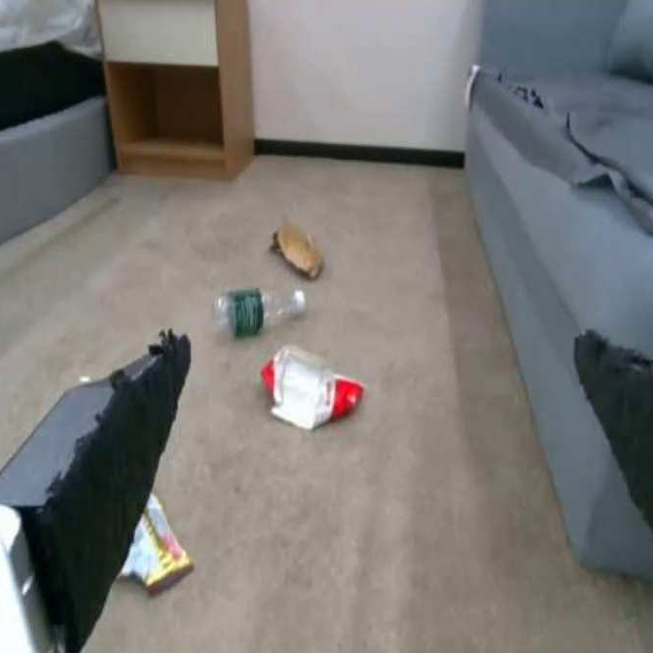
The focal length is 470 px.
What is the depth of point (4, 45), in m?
1.16
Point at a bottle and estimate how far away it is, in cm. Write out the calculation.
Position in the image: (243, 312)
Endpoints: (214, 313), (302, 313)
Span in pixels = 302 - 214 = 88 px
Physical span ≈ 17.3 cm
Distance from the camera = focal length × physical span / span in pixels = 470 × 17.3 / 88 = 92.4 cm
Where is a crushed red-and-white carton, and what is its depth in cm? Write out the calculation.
Position in the image: (311, 395)
Endpoints: (264, 366), (344, 416)
Span in pixels = √((344 - 264)² + (416 - 366)²) = 94 px
Physical span ≈ 13.7 cm
Distance from the camera = focal length × physical span / span in pixels = 470 × 13.7 / 94 = 68.5 cm
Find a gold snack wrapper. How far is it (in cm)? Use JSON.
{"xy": [159, 562], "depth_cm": 52.2}
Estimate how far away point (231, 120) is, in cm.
161.2
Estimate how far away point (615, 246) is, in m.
0.46
